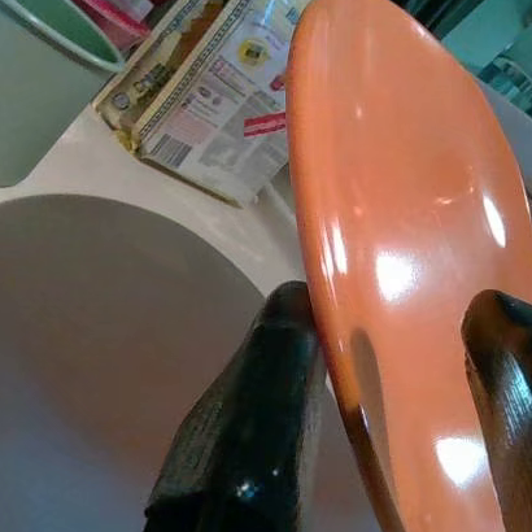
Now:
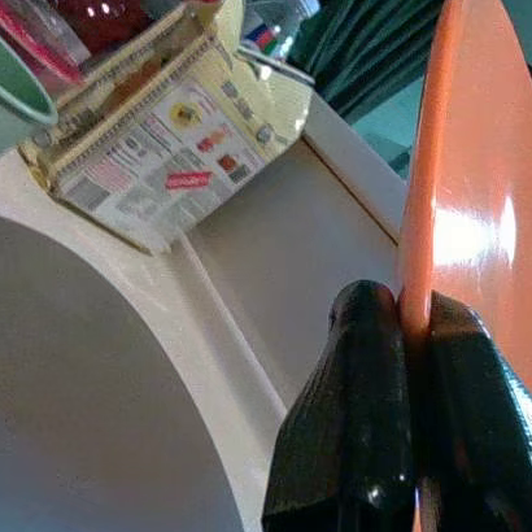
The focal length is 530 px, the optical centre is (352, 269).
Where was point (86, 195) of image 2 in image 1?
[169, 152]
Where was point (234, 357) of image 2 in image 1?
hidden
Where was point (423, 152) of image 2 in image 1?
moved
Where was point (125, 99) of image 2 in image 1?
[192, 46]
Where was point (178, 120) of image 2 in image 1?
[247, 59]
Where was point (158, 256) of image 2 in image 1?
[247, 206]
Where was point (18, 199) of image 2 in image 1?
[106, 162]
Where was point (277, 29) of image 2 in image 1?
out of view
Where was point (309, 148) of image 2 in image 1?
hidden
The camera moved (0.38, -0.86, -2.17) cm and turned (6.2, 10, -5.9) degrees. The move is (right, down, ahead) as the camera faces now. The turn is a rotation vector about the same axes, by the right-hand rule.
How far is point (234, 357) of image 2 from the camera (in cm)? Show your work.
Match in image 1: hidden, so can't triangulate
Depth by eye ≈ 47.8 cm
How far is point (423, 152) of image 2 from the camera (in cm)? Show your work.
Match in image 1: it moved, so can't triangulate
Depth by eye ≈ 8.8 cm
